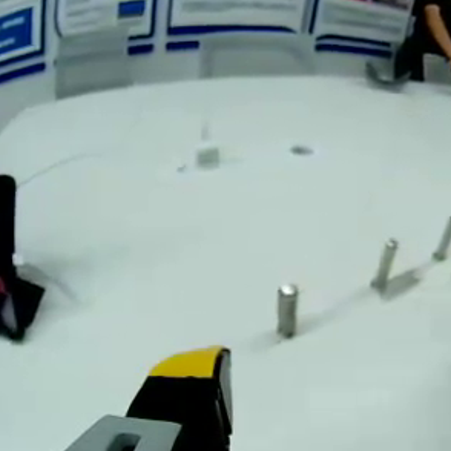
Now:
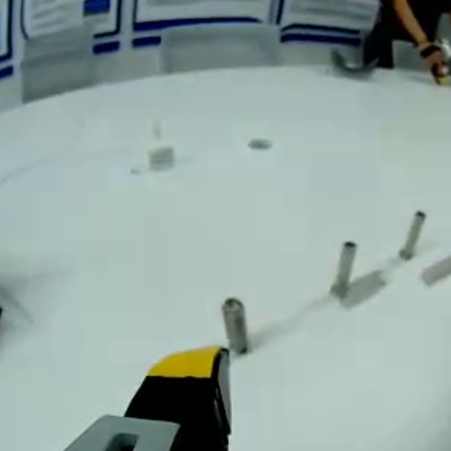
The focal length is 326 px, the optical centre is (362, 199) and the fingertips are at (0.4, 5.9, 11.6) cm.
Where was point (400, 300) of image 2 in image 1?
[433, 298]
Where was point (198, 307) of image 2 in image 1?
[246, 297]
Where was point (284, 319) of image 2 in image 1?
[323, 310]
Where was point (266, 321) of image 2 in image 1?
[310, 309]
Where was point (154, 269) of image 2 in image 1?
[202, 259]
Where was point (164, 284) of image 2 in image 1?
[213, 273]
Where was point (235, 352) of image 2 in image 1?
[281, 336]
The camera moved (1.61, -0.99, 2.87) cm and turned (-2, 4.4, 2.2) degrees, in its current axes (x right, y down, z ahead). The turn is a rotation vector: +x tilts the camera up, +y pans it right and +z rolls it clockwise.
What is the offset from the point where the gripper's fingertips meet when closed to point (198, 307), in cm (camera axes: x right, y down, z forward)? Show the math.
Same point in image 1: (246, 297)
Lens distortion: too large to triangulate
Depth ~ 24.3 cm
Right of the camera ~ -14.0 cm
Down from the camera ~ 9.3 cm
Offset = (right, down, depth) - fingertips = (-14.0, 9.3, 24.3) - (0.4, 5.9, 11.6) = (-14.4, 3.4, 12.7) cm
Would the fingertips close on that exact spot? no
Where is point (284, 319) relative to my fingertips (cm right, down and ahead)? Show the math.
Same point in image 1: (323, 310)
Lens distortion: too large to triangulate
Depth ~ 25.6 cm
Right of the camera ~ -6.6 cm
Down from the camera ~ 10.1 cm
Offset = (right, down, depth) - fingertips = (-6.6, 10.1, 25.6) - (0.4, 5.9, 11.6) = (-7.0, 4.2, 14.0) cm
Would the fingertips close on that exact spot? no
